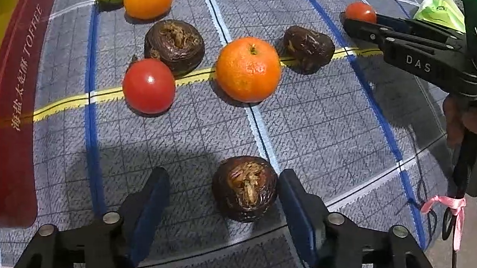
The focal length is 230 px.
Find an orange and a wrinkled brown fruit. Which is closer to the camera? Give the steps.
Orange: pixel (248, 66), depth ~ 12.6 cm
Wrinkled brown fruit: pixel (243, 186), depth ~ 10.5 cm
Comparison: 10.5 < 12.6
Closer to the camera: wrinkled brown fruit
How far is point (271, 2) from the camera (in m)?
0.199
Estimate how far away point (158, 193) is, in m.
0.095
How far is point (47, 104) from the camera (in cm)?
13.1
